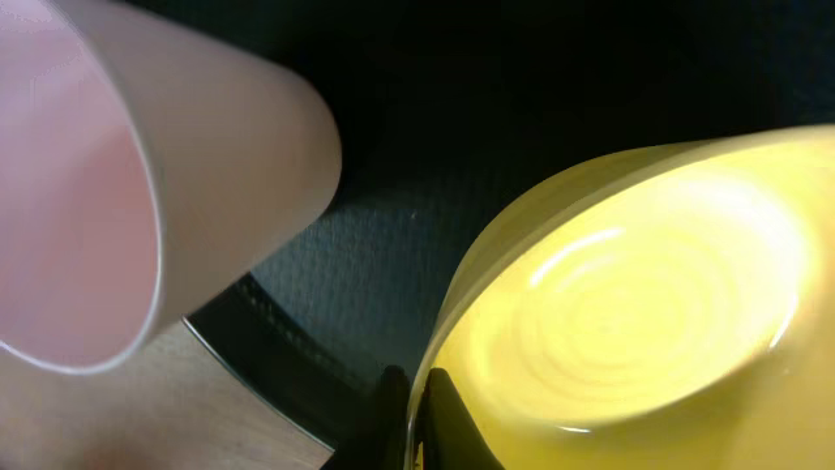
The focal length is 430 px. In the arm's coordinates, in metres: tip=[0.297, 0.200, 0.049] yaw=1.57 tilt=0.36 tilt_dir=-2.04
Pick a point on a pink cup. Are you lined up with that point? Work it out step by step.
Pink cup: pixel (116, 183)
Spot straight below the gripper: (445, 332)
Error right in the image ≈ -0.083 m
Error up in the image ≈ 0.042 m
Image right, in the arm's axes = (cos(yaw), sin(yaw)) = (cos(1.57), sin(1.57)) = (0.001, 1.000)
Image up, in the arm's axes = (-sin(yaw), cos(yaw)) = (-1.000, 0.001)
Move = error right × image right + error up × image up = -0.083 × (0.001, 1.000) + 0.042 × (-1.000, 0.001) = (-0.042, -0.083) m
New position = tip + move = (0.297, 0.200) + (-0.042, -0.083) = (0.255, 0.117) m
Length of the move = √((-0.042)² + (-0.083)²) = 0.093 m
Lined up (within 0.02 m)? 0.093 ≥ 0.02, so no
